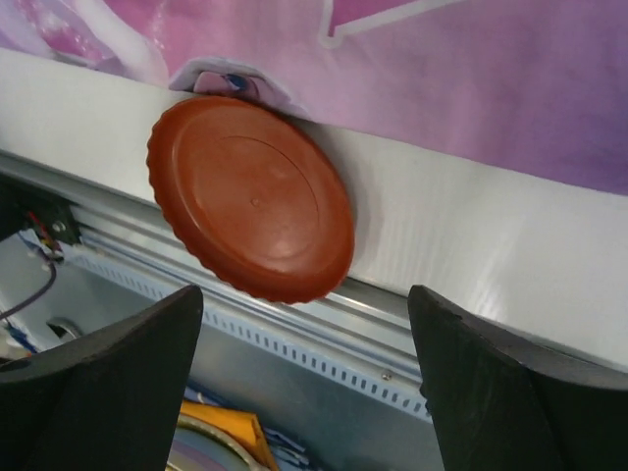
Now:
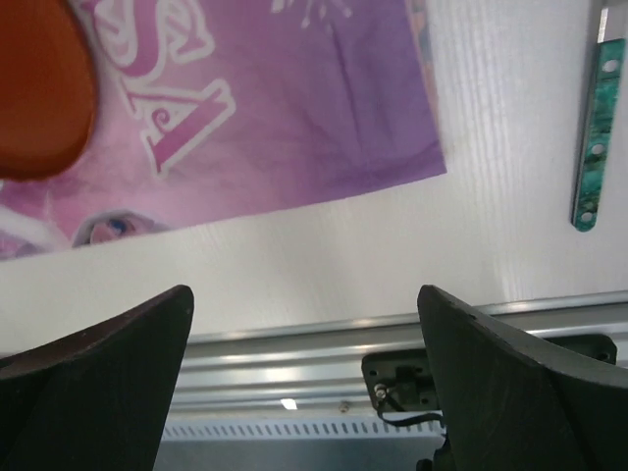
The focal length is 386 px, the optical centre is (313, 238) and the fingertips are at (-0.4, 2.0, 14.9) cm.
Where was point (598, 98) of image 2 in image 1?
out of view
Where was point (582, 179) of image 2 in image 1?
out of view
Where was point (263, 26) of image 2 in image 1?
out of view
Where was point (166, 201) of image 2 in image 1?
[320, 81]
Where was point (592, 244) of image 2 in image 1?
out of view
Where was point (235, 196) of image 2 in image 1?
[417, 116]
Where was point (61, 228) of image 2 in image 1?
[165, 56]
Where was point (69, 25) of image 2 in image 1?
out of view
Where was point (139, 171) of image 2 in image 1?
[302, 22]
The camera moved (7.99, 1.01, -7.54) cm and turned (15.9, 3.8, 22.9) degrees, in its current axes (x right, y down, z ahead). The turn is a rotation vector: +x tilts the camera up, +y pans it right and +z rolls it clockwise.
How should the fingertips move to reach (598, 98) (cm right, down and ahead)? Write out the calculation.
Same point in image 1: out of view, so can't triangulate
Estimated depth ≈ 21.3 cm
Right of the camera ≈ 15.9 cm
Down from the camera ≈ -7.9 cm
From the fingertips = (right, down, depth) - fingertips = (15.9, -7.9, 21.3) - (-0.4, 2.0, 14.9) = (16.3, -9.9, 6.4) cm
Between the fingers? no
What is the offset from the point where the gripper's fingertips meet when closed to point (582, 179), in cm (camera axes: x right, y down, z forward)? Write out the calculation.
Same point in image 1: out of view, so can't triangulate
Estimated depth ≈ 23.7 cm
Right of the camera ≈ 16.7 cm
Down from the camera ≈ -3.7 cm
From the fingertips = (right, down, depth) - fingertips = (16.7, -3.7, 23.7) - (-0.4, 2.0, 14.9) = (17.1, -5.7, 8.8) cm
Between the fingers? no
